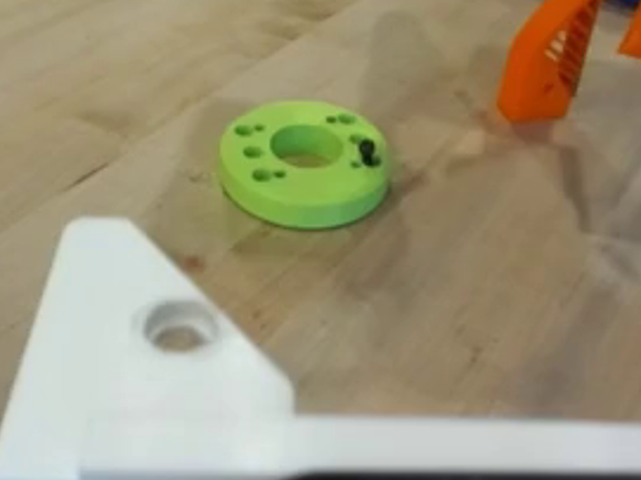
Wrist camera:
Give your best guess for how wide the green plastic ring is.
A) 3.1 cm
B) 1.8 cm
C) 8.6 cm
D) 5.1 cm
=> C) 8.6 cm
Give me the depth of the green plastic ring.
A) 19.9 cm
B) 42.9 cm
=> B) 42.9 cm
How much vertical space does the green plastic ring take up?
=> 2.3 cm
